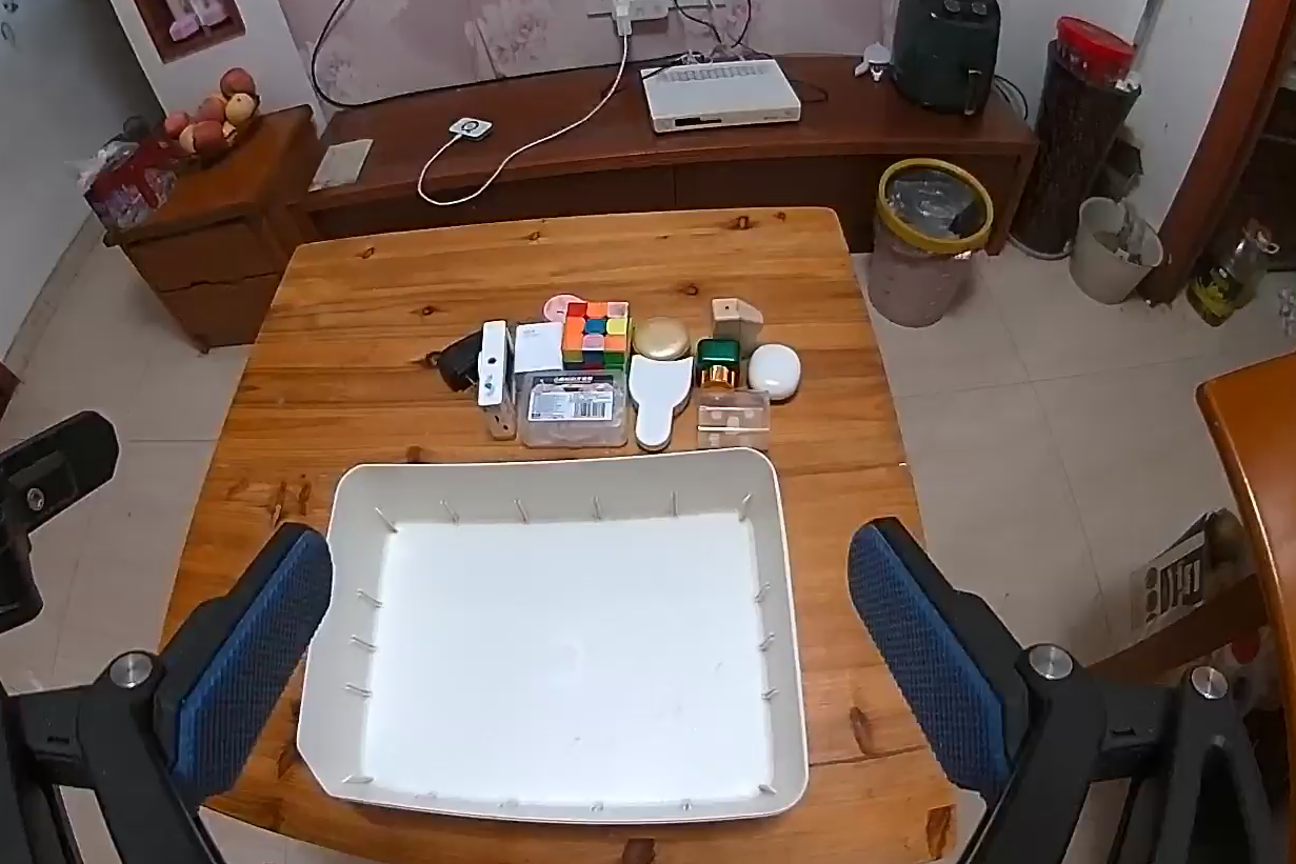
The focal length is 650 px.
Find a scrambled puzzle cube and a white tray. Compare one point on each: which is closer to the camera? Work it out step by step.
Scrambled puzzle cube: at (596, 327), depth ~ 54.6 cm
White tray: at (567, 641), depth ~ 43.3 cm
Compare the depths: 43.3 < 54.6
Closer to the camera: white tray
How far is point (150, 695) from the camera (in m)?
0.063
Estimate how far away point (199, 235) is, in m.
1.248
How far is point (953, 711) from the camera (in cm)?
7.2
